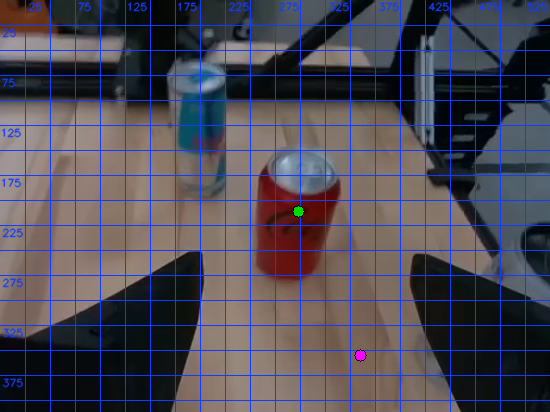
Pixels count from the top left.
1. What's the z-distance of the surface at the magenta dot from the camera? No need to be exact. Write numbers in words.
Twelve inches.
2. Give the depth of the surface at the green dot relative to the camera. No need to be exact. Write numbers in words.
Eleven inches.
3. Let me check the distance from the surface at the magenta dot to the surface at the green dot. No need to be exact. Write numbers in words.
Six inches.
